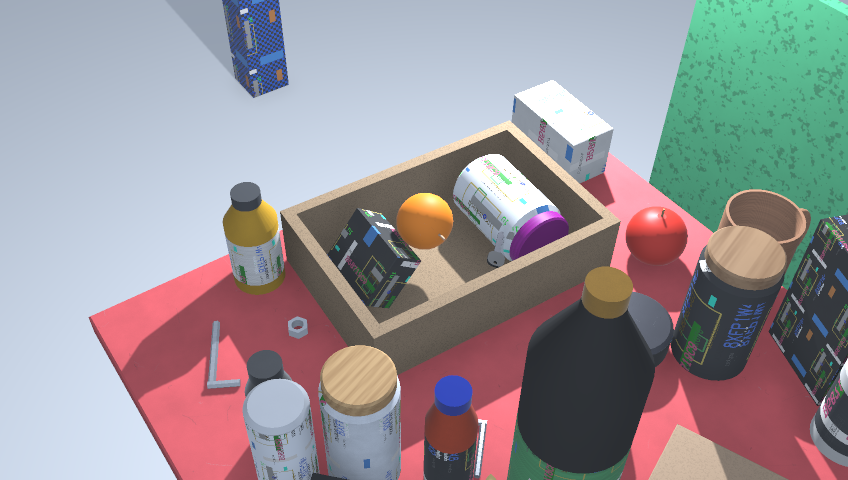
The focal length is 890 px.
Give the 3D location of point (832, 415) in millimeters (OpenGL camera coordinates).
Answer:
(369, -158, -802)

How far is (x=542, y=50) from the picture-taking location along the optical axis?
289.6 centimetres

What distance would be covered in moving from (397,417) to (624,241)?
0.412 metres

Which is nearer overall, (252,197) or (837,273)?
(837,273)

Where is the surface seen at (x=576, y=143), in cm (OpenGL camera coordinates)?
(17.7, 11.2, -103.4)

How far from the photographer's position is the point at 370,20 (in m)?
3.009

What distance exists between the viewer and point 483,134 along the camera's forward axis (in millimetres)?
1035

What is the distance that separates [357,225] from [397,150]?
1613mm

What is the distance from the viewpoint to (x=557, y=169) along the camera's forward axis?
0.994 meters

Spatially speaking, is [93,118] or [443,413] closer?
[443,413]

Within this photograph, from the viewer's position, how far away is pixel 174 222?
231.8 centimetres

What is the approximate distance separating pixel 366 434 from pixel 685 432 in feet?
1.010

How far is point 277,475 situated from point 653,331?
0.395m

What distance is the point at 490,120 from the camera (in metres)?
2.635

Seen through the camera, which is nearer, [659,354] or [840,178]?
[659,354]

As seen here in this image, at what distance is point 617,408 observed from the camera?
0.585 metres

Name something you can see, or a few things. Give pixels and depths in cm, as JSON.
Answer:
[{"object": "jar", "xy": [507, 206], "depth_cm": 95.1}, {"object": "nut", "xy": [295, 323], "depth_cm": 92.4}]

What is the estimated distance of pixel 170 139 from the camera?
255.4cm
